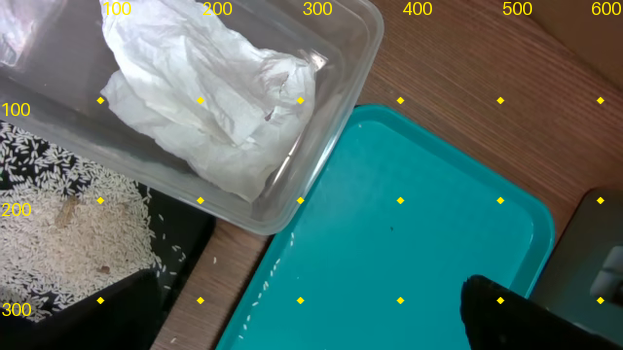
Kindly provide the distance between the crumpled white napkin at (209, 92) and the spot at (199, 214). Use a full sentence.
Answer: The distance of the crumpled white napkin at (209, 92) from the spot at (199, 214) is about 12.3 centimetres.
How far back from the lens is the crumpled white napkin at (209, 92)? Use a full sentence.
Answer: From the viewpoint of this photo, the crumpled white napkin at (209, 92) is 24.9 centimetres away.
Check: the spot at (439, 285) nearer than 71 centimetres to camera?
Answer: yes
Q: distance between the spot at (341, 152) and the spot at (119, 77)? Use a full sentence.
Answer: The distance from the spot at (341, 152) to the spot at (119, 77) is 21.7 centimetres.
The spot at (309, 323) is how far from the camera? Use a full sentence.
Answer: Along the camera's viewing axis, the spot at (309, 323) is 33.7 centimetres out.
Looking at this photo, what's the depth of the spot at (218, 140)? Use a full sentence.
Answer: The photo places the spot at (218, 140) at a depth of 29.1 centimetres.
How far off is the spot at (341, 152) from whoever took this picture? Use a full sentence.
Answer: The camera sees the spot at (341, 152) at a depth of 33.6 centimetres.
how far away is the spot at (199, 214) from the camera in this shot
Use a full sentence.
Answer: The camera is separated from the spot at (199, 214) by 30.9 centimetres.
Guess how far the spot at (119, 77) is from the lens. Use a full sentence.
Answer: Looking through the camera, the spot at (119, 77) is about 27.4 centimetres away.
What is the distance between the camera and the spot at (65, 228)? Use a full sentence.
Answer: The spot at (65, 228) sits 28.5 centimetres from the camera.
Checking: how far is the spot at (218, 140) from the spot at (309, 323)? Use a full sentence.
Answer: The distance from the spot at (218, 140) to the spot at (309, 323) is 21.3 centimetres.
